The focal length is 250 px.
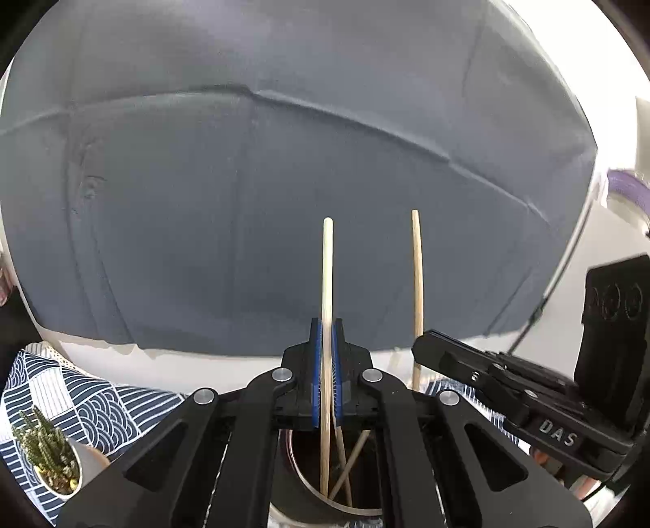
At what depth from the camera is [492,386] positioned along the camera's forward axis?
87 mm

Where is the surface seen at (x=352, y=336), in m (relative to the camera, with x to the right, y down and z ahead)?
(0.041, 0.102, 0.346)

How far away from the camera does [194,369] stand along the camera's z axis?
301mm

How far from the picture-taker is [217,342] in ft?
0.955

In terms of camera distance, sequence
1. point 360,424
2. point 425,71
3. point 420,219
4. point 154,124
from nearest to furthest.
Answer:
point 360,424
point 154,124
point 425,71
point 420,219

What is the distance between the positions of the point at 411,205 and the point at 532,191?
0.257 metres

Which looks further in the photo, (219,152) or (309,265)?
(309,265)

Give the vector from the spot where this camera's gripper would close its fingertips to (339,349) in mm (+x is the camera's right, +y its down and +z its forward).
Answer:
(7, -1, -35)

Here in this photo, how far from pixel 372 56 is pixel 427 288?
0.294 m

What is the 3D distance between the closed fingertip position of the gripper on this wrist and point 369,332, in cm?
23.8

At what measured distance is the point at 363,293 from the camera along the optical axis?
0.301 metres

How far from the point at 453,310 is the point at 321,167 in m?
0.331

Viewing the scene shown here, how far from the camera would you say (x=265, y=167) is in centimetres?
19.5

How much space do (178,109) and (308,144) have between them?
0.115 meters

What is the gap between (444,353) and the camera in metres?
0.116

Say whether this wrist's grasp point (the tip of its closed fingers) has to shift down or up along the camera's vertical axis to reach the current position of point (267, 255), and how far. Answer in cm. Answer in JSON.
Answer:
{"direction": "up", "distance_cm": 4.4}

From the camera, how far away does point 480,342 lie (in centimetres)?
50.4

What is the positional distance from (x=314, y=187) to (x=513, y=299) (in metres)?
0.521

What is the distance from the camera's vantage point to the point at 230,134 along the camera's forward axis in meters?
0.171

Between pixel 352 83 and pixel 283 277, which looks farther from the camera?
pixel 283 277

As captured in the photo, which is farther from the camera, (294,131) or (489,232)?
(489,232)

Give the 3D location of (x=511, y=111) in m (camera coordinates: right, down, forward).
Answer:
(0.243, -0.199, 0.210)

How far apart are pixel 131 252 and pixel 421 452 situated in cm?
27.3

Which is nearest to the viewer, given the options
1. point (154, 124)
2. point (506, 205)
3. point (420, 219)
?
point (154, 124)

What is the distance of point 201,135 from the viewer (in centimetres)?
16.5

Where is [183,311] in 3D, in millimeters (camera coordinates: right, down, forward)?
(-162, 54, 252)

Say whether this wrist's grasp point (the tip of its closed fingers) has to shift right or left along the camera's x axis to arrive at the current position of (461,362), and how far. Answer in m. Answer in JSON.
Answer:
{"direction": "right", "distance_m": 0.069}
